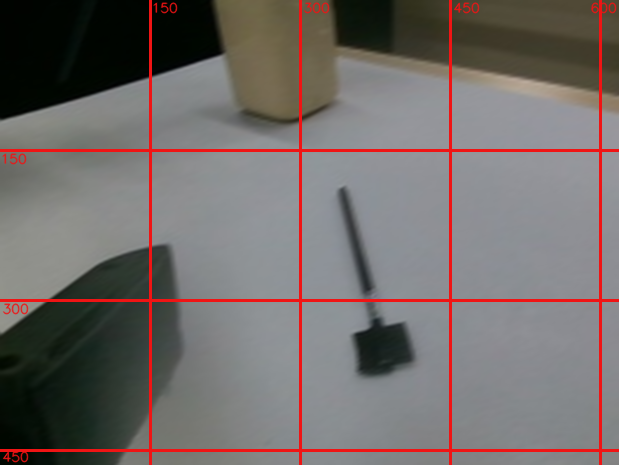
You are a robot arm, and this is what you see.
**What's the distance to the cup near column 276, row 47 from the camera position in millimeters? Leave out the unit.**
427

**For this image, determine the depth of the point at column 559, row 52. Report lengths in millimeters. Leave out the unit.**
1411

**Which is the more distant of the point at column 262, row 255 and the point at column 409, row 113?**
point at column 409, row 113

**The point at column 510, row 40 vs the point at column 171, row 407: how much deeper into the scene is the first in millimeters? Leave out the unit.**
1273

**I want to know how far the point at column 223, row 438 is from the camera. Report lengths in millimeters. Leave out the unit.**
208

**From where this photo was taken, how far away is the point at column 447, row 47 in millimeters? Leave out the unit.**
1664

